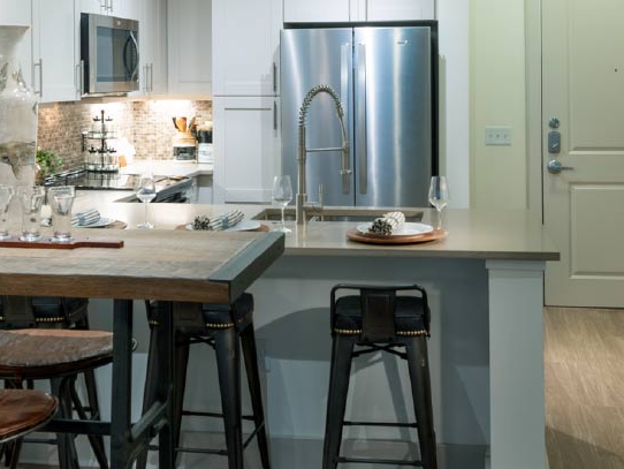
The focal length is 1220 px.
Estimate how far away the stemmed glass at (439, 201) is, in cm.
397.3
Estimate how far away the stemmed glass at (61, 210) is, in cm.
248.0
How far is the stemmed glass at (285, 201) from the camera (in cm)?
381.4
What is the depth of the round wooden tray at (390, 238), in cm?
364.6
